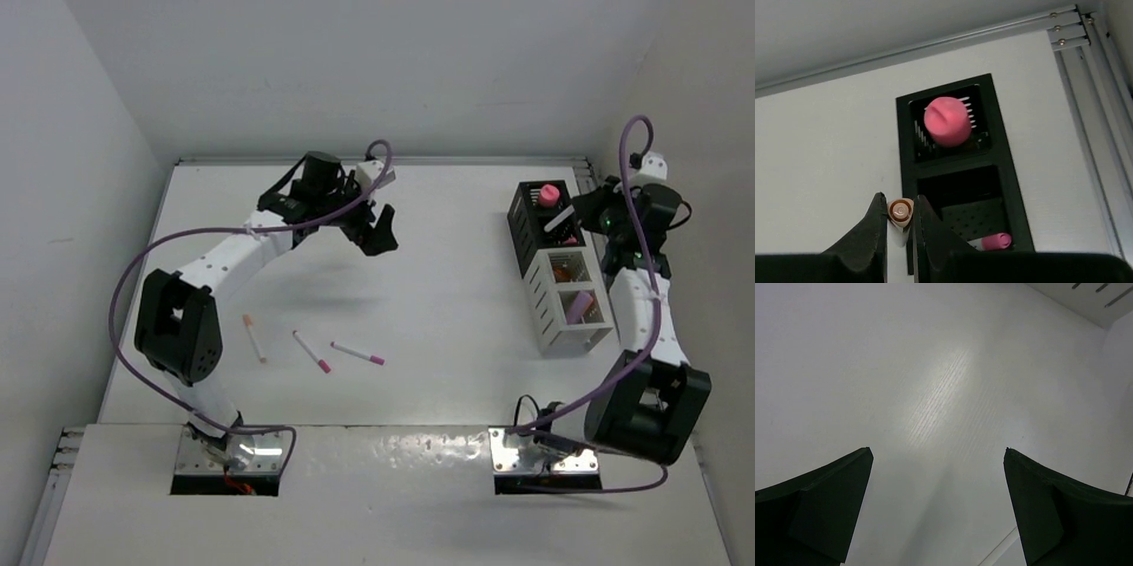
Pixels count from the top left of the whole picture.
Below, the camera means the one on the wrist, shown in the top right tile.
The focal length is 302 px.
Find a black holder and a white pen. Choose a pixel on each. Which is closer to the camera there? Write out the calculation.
Black holder: at (907, 142), depth ~ 30.8 cm
White pen: at (900, 211), depth ~ 14.0 cm
Comparison: 14.0 < 30.8
Closer to the camera: white pen
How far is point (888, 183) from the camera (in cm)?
44.2
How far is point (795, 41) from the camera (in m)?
0.572
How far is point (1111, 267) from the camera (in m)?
0.033
